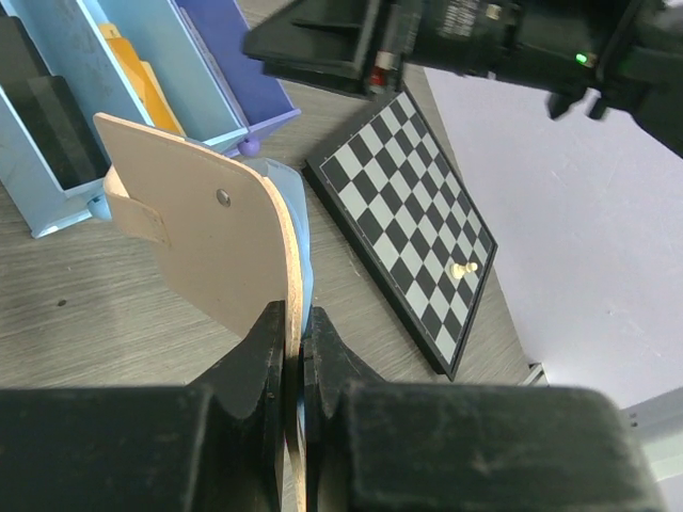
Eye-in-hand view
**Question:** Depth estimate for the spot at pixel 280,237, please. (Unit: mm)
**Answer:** 132mm

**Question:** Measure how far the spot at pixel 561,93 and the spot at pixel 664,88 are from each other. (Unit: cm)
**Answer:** 5.1cm

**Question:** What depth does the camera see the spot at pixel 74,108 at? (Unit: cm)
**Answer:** 29.5cm

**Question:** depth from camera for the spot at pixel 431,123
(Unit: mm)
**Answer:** 801mm

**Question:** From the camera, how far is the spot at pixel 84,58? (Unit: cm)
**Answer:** 28.4cm

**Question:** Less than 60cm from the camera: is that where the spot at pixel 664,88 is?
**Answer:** yes

